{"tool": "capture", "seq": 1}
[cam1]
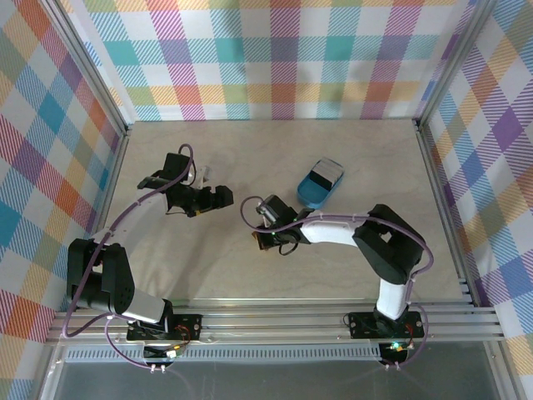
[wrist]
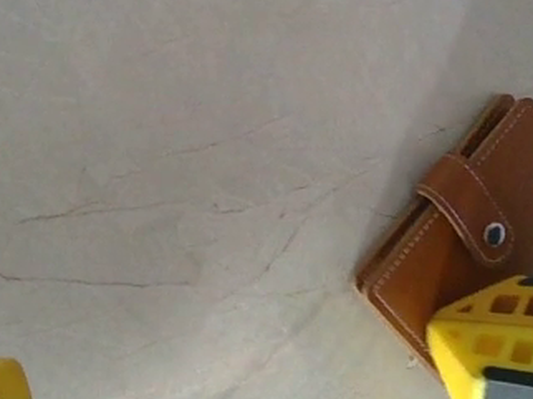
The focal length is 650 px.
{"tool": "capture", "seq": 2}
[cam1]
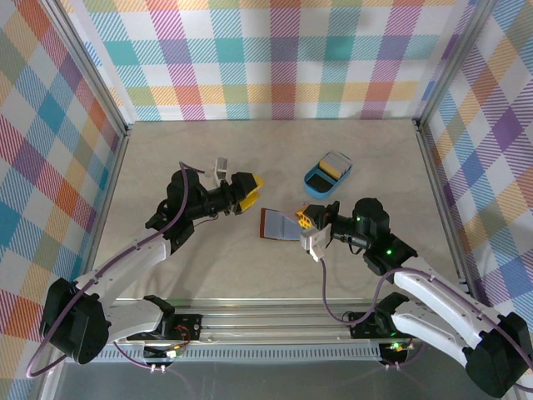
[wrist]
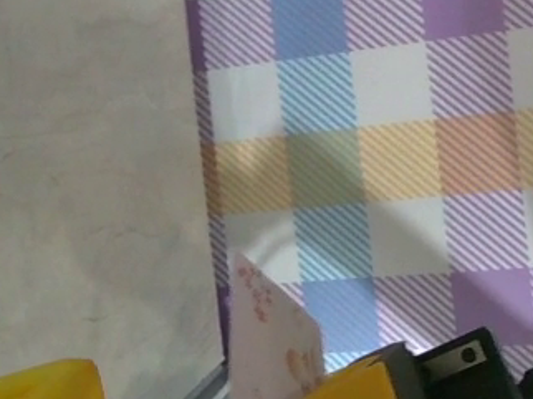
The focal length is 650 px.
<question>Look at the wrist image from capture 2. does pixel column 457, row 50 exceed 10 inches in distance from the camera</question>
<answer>Yep.</answer>
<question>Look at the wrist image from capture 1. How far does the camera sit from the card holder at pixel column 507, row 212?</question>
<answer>The picture puts the card holder at pixel column 507, row 212 at a depth of 9.9 inches.</answer>
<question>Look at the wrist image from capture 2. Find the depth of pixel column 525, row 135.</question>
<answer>Pixel column 525, row 135 has a depth from the camera of 27.3 inches.</answer>
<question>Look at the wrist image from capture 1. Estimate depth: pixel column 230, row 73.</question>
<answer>Seen from the camera, pixel column 230, row 73 lies at a depth of 8.2 inches.</answer>
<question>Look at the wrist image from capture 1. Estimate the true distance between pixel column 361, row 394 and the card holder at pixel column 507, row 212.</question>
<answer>From pixel column 361, row 394 to the card holder at pixel column 507, row 212 it is 3.6 inches.</answer>
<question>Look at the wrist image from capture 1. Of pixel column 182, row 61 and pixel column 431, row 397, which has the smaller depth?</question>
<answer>Comparing how far pixel column 182, row 61 and pixel column 431, row 397 are from the camera, the nearer is pixel column 182, row 61.</answer>
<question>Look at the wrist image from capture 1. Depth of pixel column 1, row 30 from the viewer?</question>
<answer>The camera is separated from pixel column 1, row 30 by 6.9 inches.</answer>
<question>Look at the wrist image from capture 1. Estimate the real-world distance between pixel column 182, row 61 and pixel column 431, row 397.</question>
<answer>Taking depth into account, pixel column 182, row 61 and pixel column 431, row 397 are 6.9 inches apart.</answer>
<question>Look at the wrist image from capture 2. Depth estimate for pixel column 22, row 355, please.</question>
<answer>The z-distance from the camera to pixel column 22, row 355 is 17.3 inches.</answer>
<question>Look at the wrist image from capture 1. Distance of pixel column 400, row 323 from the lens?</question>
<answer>The z-distance from the camera to pixel column 400, row 323 is 9.6 inches.</answer>
